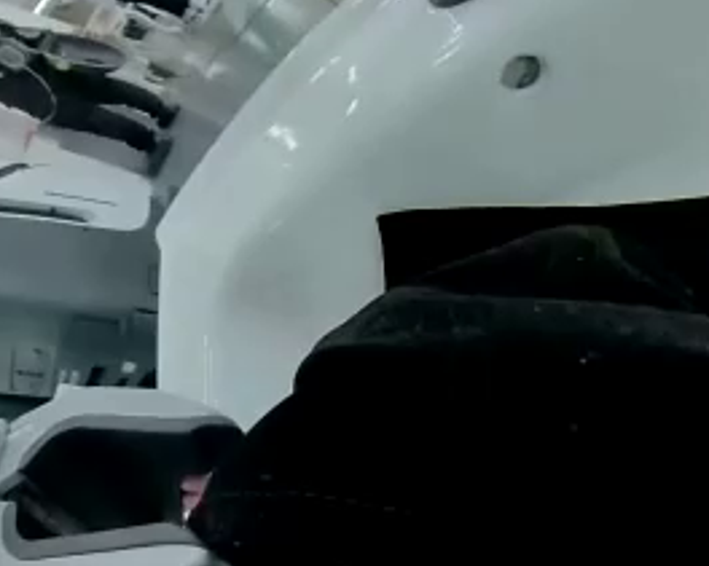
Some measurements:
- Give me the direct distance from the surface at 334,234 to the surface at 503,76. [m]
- around 0.138m
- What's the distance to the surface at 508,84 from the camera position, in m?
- around 0.200m
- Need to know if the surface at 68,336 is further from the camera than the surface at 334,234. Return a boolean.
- true
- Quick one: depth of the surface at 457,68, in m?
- around 0.203m
